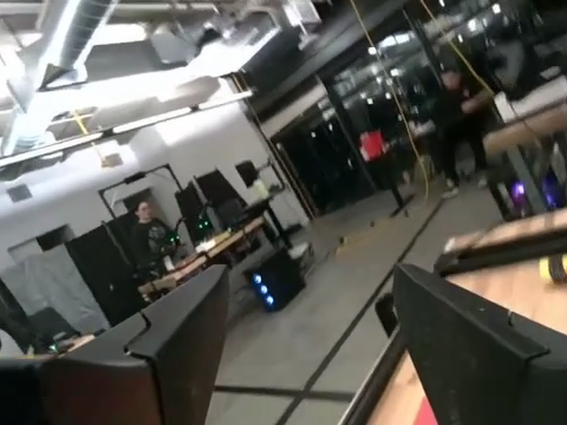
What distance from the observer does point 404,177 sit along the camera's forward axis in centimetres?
499.4

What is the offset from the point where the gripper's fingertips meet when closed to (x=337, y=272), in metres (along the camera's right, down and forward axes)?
(0.554, 0.606, 3.903)

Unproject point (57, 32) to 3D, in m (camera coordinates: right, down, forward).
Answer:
(-1.513, -1.205, 2.539)

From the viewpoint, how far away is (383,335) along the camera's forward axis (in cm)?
238.8

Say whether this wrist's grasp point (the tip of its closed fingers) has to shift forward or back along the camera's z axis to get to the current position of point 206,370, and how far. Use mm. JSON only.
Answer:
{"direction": "back", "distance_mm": 27}

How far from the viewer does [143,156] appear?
16.001ft

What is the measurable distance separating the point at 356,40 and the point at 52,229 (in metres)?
4.195

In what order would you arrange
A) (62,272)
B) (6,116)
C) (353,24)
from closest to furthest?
(6,116) < (62,272) < (353,24)

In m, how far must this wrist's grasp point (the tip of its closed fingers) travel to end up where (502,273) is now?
0.682

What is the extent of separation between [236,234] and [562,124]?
2920 mm

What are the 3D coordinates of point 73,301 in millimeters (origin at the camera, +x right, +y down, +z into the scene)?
(-2188, 932, 3951)

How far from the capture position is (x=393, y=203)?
4.970 metres

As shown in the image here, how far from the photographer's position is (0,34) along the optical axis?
2833mm

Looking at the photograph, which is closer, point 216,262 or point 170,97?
point 216,262

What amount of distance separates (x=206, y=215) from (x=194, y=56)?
5.646ft

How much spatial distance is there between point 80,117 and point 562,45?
5.013 m

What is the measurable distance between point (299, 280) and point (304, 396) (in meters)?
1.894

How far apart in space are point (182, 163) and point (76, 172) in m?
1.260

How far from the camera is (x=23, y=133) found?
3629 mm

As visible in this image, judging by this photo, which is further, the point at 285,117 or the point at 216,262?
the point at 285,117

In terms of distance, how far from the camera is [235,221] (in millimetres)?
4082

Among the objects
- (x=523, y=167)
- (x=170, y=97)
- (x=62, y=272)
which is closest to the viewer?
(x=523, y=167)

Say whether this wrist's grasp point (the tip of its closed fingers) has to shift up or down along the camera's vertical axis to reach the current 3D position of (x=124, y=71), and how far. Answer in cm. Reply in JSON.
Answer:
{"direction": "up", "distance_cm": 136.3}

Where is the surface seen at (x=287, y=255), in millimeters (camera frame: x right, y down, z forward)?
(45, 462, 4098)

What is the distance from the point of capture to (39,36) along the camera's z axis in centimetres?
271.9

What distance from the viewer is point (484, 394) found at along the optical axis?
0.068 meters

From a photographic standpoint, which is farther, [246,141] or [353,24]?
[246,141]
